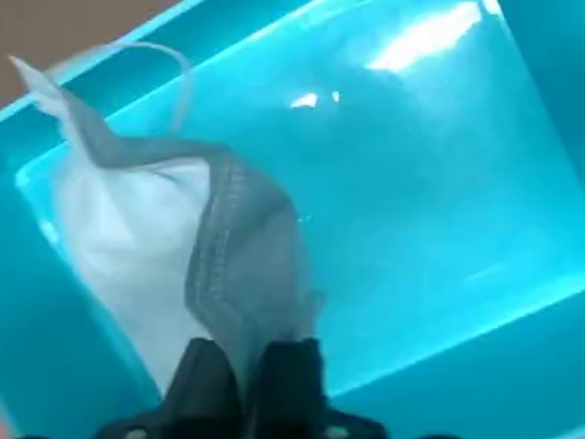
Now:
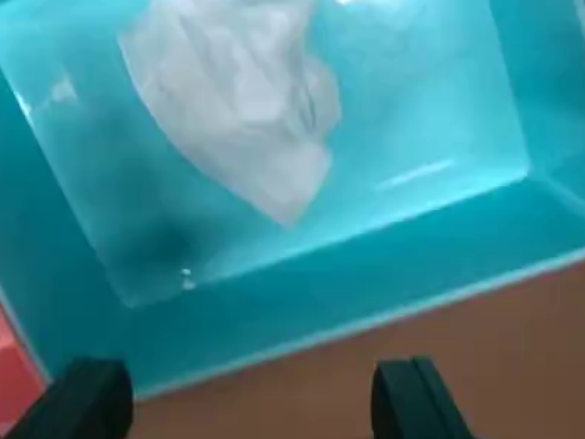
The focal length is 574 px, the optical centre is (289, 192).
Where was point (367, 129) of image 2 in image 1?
[424, 236]
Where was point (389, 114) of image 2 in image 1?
[446, 218]
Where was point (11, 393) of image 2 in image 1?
out of view
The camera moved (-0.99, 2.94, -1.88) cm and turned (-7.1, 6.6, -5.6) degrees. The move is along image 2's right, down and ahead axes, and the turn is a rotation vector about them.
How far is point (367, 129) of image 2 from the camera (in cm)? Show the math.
In image 1: (424, 236)
Lens distortion: small
With the camera's turn undone = (424, 236) rotated by (7.1, -6.6, 5.6) degrees = (354, 174)
Disparity in y = 174 - 129 = 45 px
Pixels from centre = 174 - 192 = -18 px
Depth = (focal length · move down - pixels from centre · move ahead) / disparity = (574 · 2.94 - (-18) · (-1.88)) / 45 = (1687.56 - 33.84) / 45 = 1653.72 / 45 = 36.7 cm
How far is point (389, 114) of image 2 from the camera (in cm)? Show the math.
In image 1: (446, 218)
Lens distortion: small
With the camera's turn undone = (446, 218) rotated by (7.1, -6.6, 5.6) degrees = (377, 159)
Disparity in y = 159 - 114 = 45 px
Pixels from centre = 159 - 192 = -33 px
Depth = (focal length · move down - pixels from centre · move ahead) / disparity = (574 · 2.94 - (-33) · (-1.88)) / 45 = (1687.56 - 62.04) / 45 = 1625.52 / 45 = 36.1 cm
